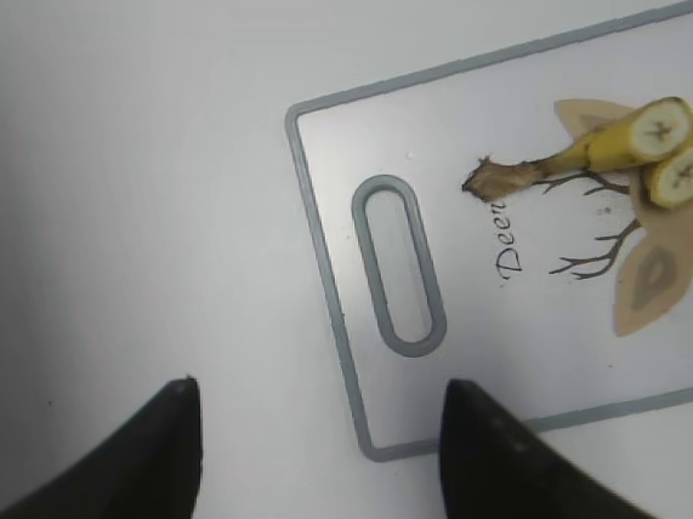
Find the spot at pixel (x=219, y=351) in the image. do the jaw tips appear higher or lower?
lower
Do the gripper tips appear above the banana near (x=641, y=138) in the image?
no
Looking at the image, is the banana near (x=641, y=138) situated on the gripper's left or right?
right
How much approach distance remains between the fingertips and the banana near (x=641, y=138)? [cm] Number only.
21.8
